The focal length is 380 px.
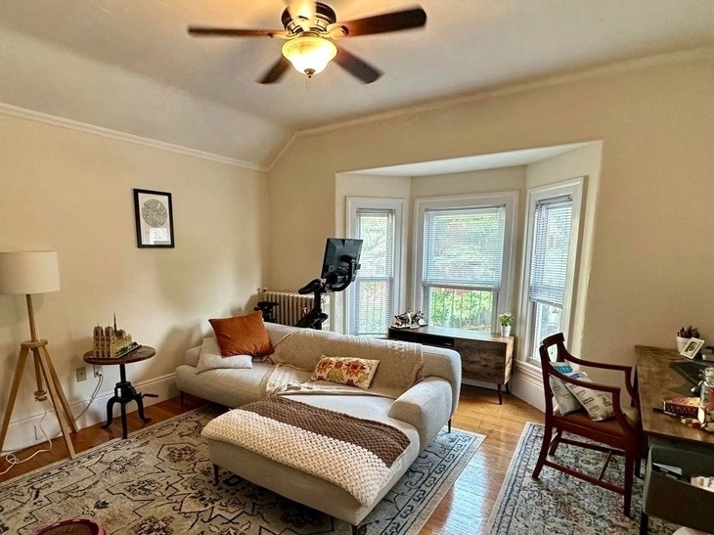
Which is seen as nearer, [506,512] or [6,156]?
[506,512]

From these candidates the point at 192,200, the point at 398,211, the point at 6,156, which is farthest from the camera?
the point at 398,211

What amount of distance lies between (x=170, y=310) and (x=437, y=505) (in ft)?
9.95

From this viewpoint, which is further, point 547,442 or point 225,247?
point 225,247

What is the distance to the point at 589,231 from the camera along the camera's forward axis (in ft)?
10.6

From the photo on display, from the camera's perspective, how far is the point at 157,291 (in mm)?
3641

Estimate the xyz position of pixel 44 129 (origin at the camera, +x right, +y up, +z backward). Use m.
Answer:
(-2.38, 1.02, -2.87)

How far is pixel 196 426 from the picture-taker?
10.0ft

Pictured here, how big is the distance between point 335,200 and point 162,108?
73.9 inches

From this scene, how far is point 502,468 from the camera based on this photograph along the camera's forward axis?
262 centimetres

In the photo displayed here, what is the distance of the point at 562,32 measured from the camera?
2.57m

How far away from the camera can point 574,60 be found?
9.66 ft

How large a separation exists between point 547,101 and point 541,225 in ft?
3.66

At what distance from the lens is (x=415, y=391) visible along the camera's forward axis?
8.34ft

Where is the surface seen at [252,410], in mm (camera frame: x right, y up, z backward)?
(-696, -953, -2381)

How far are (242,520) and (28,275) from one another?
208 cm

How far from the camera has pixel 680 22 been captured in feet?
8.17

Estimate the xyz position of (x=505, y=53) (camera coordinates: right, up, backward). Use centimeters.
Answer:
(97, 140, -281)

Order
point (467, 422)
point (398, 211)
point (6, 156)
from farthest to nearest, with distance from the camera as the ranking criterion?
1. point (398, 211)
2. point (467, 422)
3. point (6, 156)

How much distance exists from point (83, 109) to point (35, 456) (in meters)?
2.66

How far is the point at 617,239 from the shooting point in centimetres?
308

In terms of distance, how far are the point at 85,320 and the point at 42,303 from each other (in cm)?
34

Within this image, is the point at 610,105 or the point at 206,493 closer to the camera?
the point at 206,493
